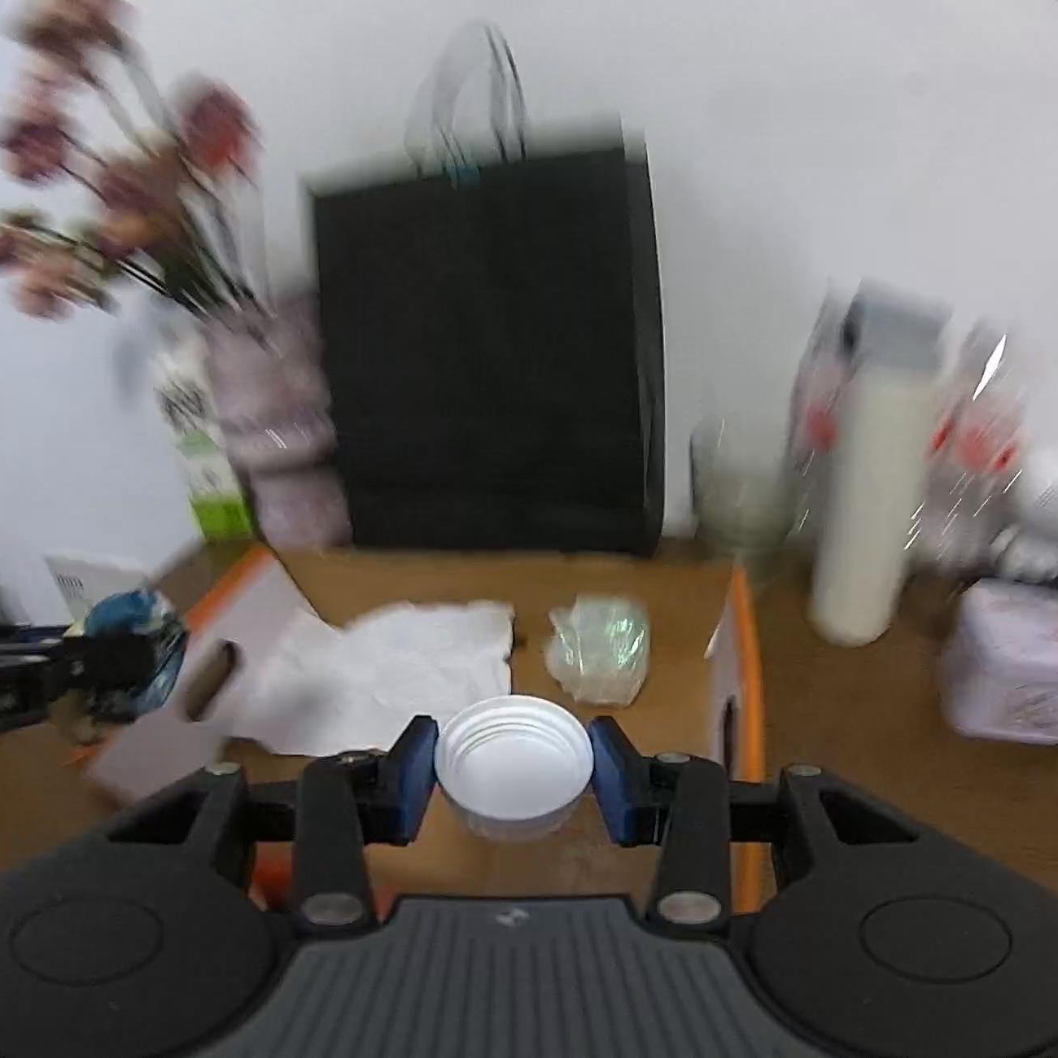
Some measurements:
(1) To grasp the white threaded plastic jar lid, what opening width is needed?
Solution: 3.1cm
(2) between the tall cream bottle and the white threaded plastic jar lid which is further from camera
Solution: the tall cream bottle
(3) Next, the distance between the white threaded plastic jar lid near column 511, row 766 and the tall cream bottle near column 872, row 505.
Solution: 30.6cm
